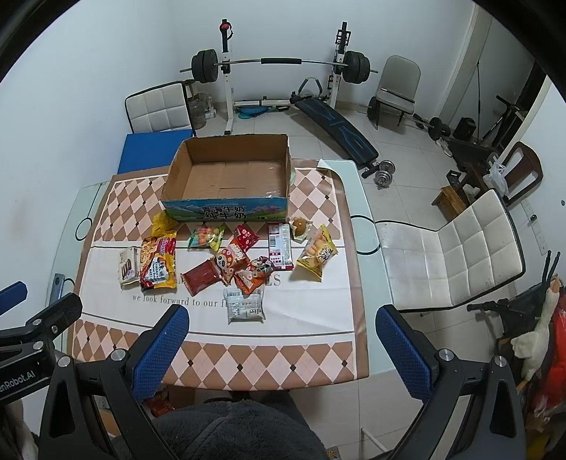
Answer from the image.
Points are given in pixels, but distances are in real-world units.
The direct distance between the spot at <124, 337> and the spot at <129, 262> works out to 8.0 inches.
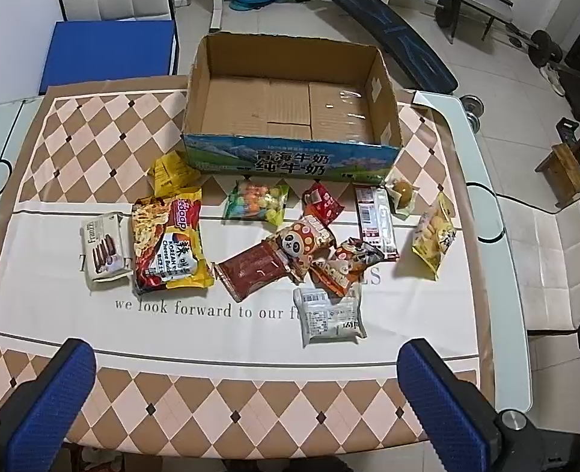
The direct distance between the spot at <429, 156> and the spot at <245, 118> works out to 14.0 inches.
